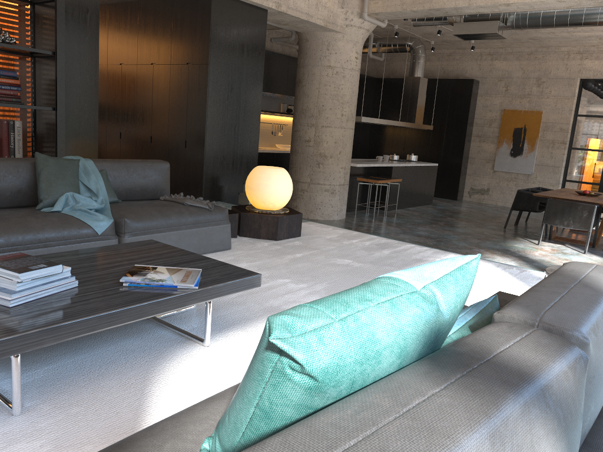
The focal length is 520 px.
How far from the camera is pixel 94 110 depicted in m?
5.29

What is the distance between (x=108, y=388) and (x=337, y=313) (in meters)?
1.50

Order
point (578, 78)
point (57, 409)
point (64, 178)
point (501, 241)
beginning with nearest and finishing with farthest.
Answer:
point (57, 409) < point (64, 178) < point (501, 241) < point (578, 78)

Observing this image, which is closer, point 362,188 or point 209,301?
point 209,301

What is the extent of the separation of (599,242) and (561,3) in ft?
14.0

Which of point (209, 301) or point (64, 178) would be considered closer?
point (209, 301)

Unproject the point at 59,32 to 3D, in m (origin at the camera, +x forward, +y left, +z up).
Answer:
(4.87, 2.26, 1.81)

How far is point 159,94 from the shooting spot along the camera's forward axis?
7.03 m

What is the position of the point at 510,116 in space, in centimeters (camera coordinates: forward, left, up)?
(1270, -509, 267)

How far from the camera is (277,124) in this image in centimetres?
1305

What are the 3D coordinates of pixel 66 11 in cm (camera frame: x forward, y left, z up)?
(489, 220, 201)

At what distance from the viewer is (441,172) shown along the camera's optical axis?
13.5m

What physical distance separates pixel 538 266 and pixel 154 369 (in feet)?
19.2

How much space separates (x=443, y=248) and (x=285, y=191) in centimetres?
335

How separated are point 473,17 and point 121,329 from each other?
7274 millimetres

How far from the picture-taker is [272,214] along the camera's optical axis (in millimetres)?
4867

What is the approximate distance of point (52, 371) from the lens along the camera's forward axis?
2089 millimetres

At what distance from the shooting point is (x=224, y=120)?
676 cm

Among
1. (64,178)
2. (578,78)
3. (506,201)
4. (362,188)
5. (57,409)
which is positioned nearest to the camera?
(57,409)

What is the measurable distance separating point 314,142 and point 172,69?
270 cm

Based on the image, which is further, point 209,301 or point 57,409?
point 209,301

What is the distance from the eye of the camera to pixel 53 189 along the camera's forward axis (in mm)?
3463

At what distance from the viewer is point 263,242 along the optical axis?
470 centimetres
